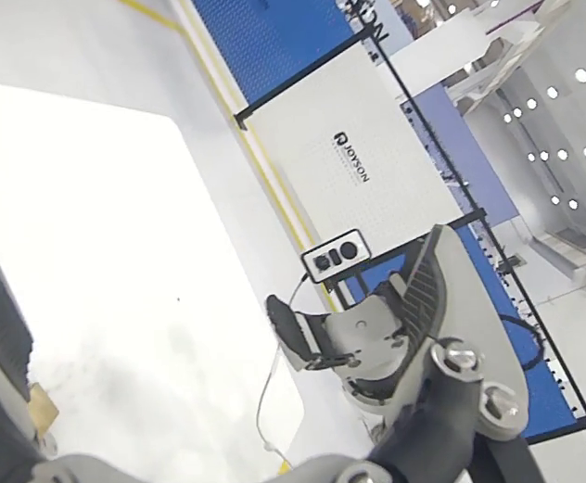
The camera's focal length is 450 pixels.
distance from camera to the point at (368,159)?
(A) 6.39 metres
(B) 3.08 metres
(C) 13.26 metres
-> B
How far into the scene is the point at (125,334), counting from the camera?
(A) 0.28 metres
(B) 0.47 metres
(C) 0.80 metres
(D) 1.35 metres
-> B
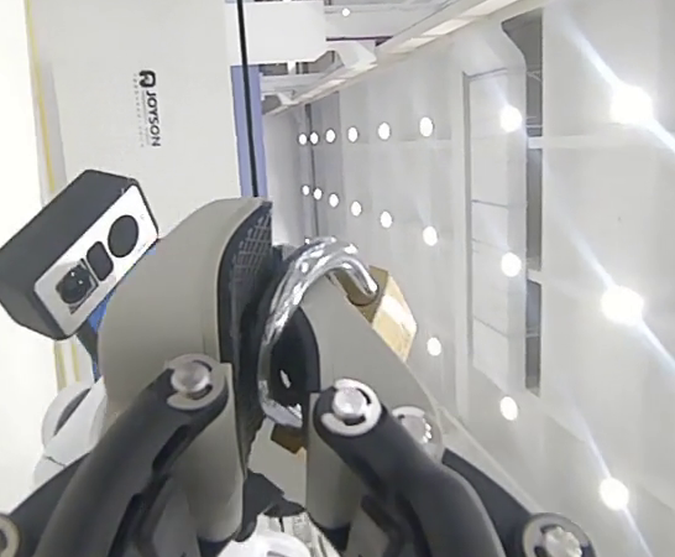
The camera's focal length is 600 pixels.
distance from camera to the point at (607,250)?
(A) 11.11 metres
(B) 7.21 metres
(C) 4.68 metres
-> C
How far into the scene is the point at (166,316), counting from the camera?
(A) 0.10 metres
(B) 0.31 metres
(C) 0.18 metres
-> A
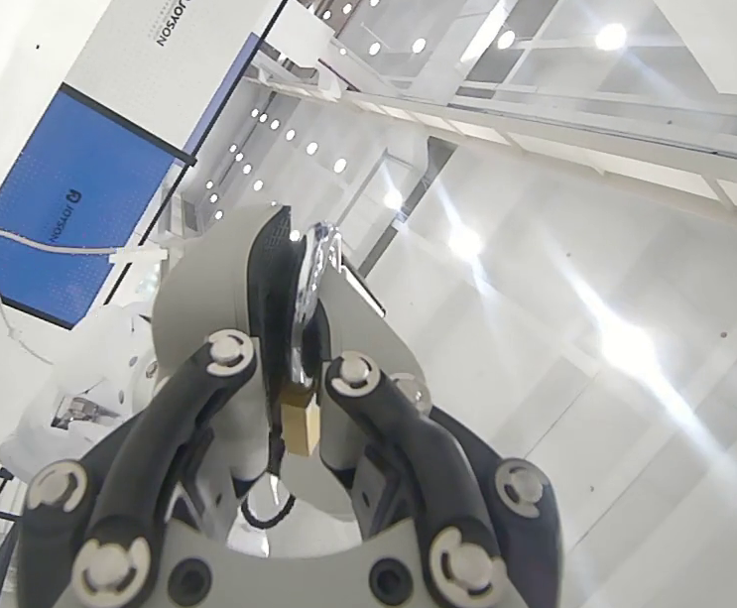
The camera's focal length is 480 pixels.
distance from camera to the point at (665,287)?
(A) 4.28 metres
(B) 2.84 metres
(C) 6.46 metres
-> A
How far into the scene is the point at (446,228), counting from the camera?
(A) 2.51 metres
(B) 5.50 metres
(C) 1.15 metres
-> B
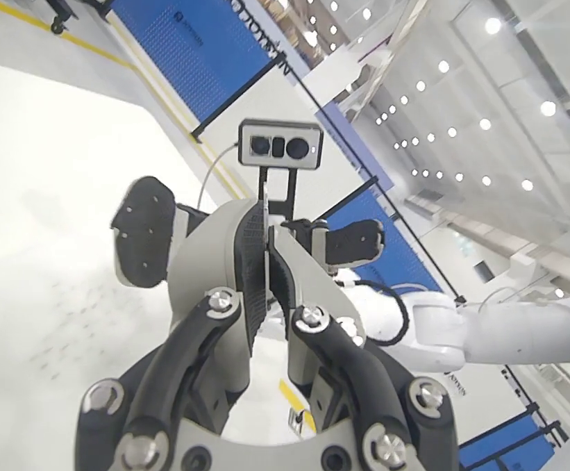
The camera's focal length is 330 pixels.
distance from camera to the point at (466,263)?
(A) 3.73 metres
(B) 5.77 metres
-> B
How far into the scene is the point at (121,343), counting from the camera?
(A) 0.18 metres
(B) 0.32 metres
(C) 1.02 metres
(D) 0.57 metres
-> B
